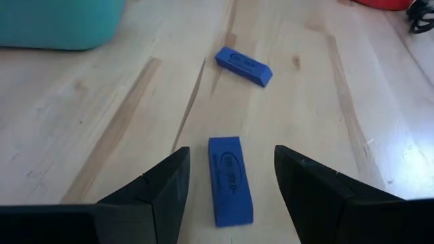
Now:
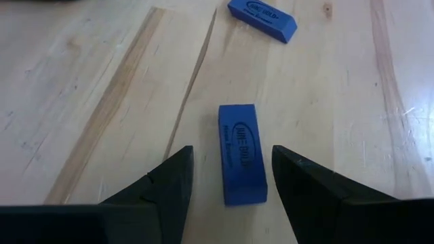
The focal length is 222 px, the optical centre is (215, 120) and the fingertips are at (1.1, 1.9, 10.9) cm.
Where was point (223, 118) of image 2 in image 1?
[212, 149]
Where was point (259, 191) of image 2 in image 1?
[246, 213]
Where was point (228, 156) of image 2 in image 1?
[217, 182]
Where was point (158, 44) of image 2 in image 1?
[155, 87]
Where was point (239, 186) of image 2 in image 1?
[229, 207]
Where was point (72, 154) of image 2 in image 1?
[75, 182]
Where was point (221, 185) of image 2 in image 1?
[212, 208]
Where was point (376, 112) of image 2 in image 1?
[342, 143]
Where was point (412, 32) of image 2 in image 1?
[365, 80]
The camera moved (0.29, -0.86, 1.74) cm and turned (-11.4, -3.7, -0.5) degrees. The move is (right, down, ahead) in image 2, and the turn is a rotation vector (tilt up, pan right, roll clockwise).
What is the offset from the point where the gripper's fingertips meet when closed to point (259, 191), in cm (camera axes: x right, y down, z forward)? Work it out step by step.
In image 1: (246, 213)
Lens distortion: small
With the camera's turn undone = (246, 213) rotated by (11.4, 3.7, 0.5) degrees = (258, 165)
Shift in y = 165 − 191 = -26 px
Pixels from centre = 165 − 120 = 45 px
Depth = (focal length × move down − pixels from centre × move ahead) / shift = (222 × (-0.86) − 45 × 1.74) / (-26) = (-190.92 − 78.3) / (-26) = -269.22 / (-26) = 10.4 cm
Right of the camera = (x − centre x) × depth / focal length = (259 − 215) × 10.4 / 222 = 2.1 cm
Down from the camera = (y − centre y) × depth / focal length = (191 − 120) × 10.4 / 222 = 3.3 cm
From the fingertips = (right, down, depth) − fingertips = (2.1, 3.3, 10.4) − (1.1, 1.9, 10.9) = (1.0, 1.4, -0.5) cm
Between the fingers? maybe
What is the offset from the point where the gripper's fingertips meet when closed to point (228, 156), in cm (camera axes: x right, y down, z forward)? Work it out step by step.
In image 1: (217, 182)
Lens distortion: small
With the camera's turn undone = (217, 182) rotated by (11.4, 3.7, 0.5) degrees = (231, 136)
Shift in y = 136 − 156 = -20 px
Pixels from centre = 136 − 120 = 16 px
Depth = (focal length × move down − pixels from centre × move ahead) / shift = (222 × (-0.86) − 16 × 1.74) / (-20) = (-190.92 − 27.84) / (-20) = -218.76 / (-20) = 10.9 cm
Right of the camera = (x − centre x) × depth / focal length = (228 − 215) × 10.9 / 222 = 0.6 cm
Down from the camera = (y − centre y) × depth / focal length = (156 − 120) × 10.9 / 222 = 1.8 cm
From the fingertips = (right, down, depth) − fingertips = (0.6, 1.8, 10.9) − (1.1, 1.9, 10.9) = (-0.5, -0.1, 0.0) cm
Between the fingers? yes
